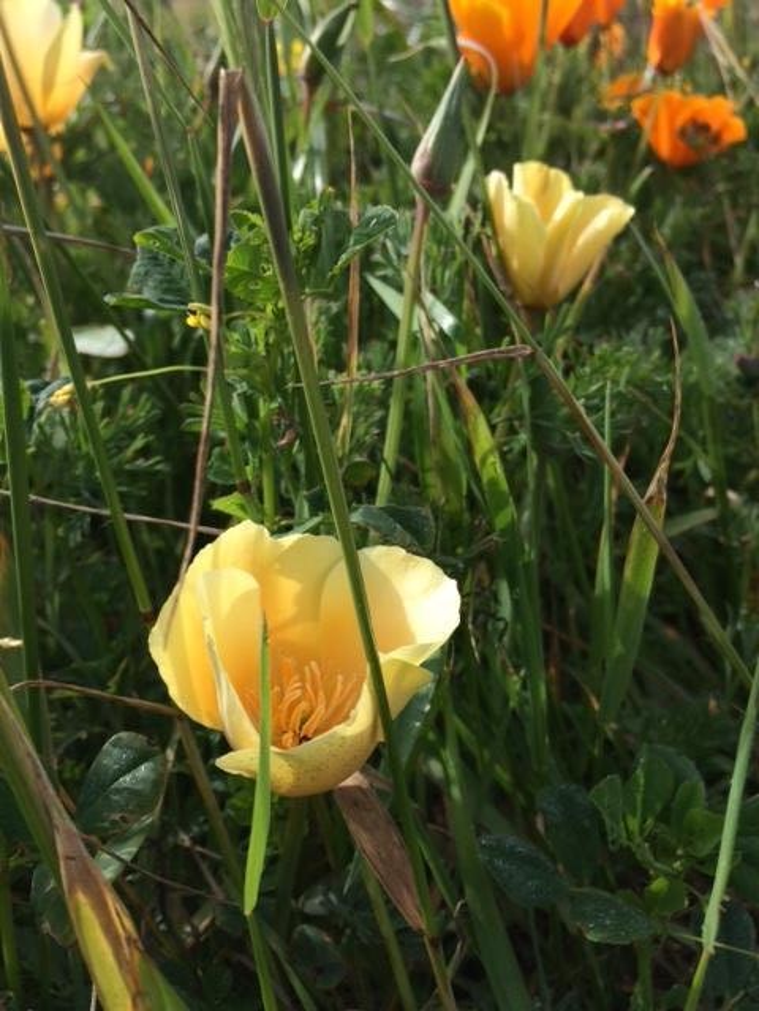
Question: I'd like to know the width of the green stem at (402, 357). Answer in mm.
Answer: 3 millimetres

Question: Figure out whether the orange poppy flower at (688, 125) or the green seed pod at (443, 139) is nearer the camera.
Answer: the green seed pod

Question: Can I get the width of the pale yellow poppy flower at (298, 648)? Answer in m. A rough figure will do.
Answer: 0.05 metres

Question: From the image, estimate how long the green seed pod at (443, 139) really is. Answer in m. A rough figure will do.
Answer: 0.03 metres

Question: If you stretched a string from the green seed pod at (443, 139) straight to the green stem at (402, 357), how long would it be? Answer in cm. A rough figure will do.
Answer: 5 centimetres

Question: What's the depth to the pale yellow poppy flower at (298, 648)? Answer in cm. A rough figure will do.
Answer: 43 centimetres

